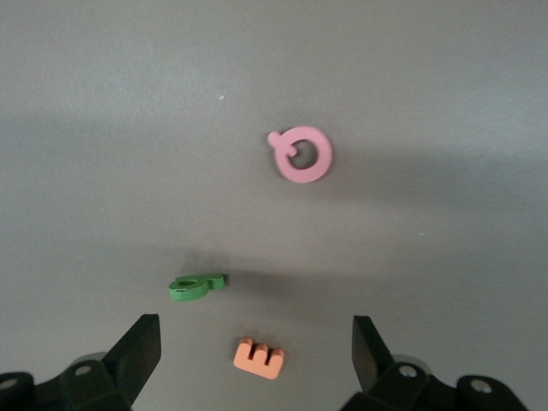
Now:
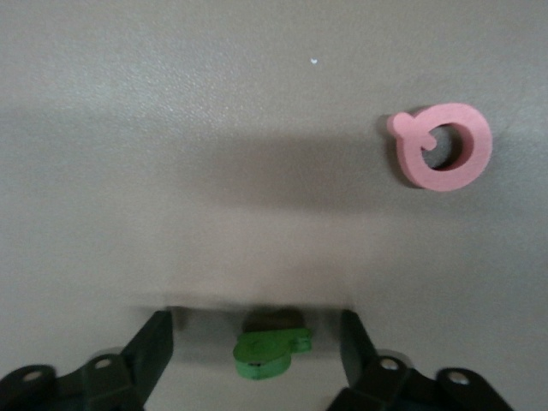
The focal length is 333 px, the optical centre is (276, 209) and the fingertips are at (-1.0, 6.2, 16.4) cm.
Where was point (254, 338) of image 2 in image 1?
[185, 278]
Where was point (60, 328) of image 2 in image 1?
[58, 270]
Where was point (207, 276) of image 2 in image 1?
[157, 236]
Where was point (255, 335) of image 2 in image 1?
[187, 276]
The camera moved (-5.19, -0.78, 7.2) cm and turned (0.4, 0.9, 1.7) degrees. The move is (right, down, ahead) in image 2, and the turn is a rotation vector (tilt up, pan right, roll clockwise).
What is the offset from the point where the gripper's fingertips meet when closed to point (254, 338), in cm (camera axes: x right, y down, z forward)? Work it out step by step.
In image 1: (185, 278)
Lens distortion: small
Corrected for the turn = (185, 278) rotated by (-0.4, -0.9, -1.7) degrees = (181, 284)
Disparity in x = 181 - 254 = -73 px
Pixels from centre = 181 - 276 = -95 px
Depth = (focal length × move right - pixels from centre × move ahead) / disparity = (333 × (-5.19) - (-95) × 7.2) / (-73) = (-1728.27 - (-684)) / (-73) = -1044.27 / (-73) = 14.3 cm
Right of the camera = (x - centre x) × depth / focal length = (254 - 276) × 14.3 / 333 = -0.9 cm
Down from the camera = (y - centre y) × depth / focal length = (338 - 209) × 14.3 / 333 = 5.5 cm
Offset = (right, down, depth) - fingertips = (-0.9, 5.5, 14.3) - (-1.0, 6.2, 16.4) = (0.1, -0.7, -2.1) cm
Between the fingers? yes
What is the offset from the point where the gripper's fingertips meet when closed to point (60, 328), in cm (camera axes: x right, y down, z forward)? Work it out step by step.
In image 1: (58, 270)
Lens distortion: small
Corrected for the turn = (58, 270) rotated by (-0.4, -0.9, -1.7) degrees = (52, 280)
Disparity in y = 280 - 328 = -48 px
Pixels from centre = 280 - 209 = 71 px
Depth = (focal length × move down - pixels from centre × move ahead) / disparity = (333 × (-0.78) - 71 × 7.2) / (-48) = (-259.74 - 511.2) / (-48) = -770.94 / (-48) = 16.1 cm
Right of the camera ≈ -10.6 cm
Down from the camera ≈ 5.8 cm
Offset = (right, down, depth) - fingertips = (-10.6, 5.8, 16.1) - (-1.0, 6.2, 16.4) = (-9.6, -0.4, -0.3) cm
Between the fingers? no
